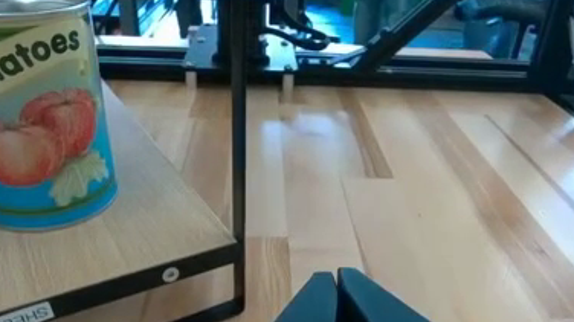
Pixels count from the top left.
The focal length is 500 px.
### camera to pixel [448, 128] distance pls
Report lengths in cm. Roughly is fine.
48 centimetres, roughly.

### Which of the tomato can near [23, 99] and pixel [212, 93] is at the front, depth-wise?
The tomato can near [23, 99] is closer to the camera.

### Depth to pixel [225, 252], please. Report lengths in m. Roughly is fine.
Close to 0.23 metres.

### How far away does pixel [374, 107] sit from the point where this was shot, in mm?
521 millimetres from the camera.

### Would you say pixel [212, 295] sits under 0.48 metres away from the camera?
Yep.

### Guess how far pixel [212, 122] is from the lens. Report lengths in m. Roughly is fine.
0.47 metres or so.

